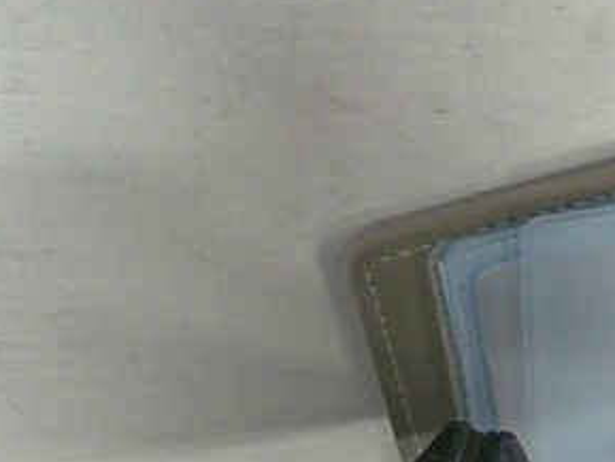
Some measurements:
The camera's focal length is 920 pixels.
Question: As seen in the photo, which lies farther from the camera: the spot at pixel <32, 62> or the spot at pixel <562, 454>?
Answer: spot at pixel <562, 454>

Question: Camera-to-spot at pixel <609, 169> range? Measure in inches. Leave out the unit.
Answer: 5.4

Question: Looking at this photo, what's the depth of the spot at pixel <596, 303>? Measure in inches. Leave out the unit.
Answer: 5.5

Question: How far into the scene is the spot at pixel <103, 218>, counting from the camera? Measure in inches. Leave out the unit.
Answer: 5.1

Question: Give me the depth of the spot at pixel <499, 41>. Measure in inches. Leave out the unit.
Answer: 4.9

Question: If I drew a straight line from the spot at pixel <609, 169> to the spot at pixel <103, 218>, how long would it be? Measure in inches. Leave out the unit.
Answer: 2.8

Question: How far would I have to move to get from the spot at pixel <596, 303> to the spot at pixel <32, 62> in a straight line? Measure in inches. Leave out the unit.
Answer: 3.3

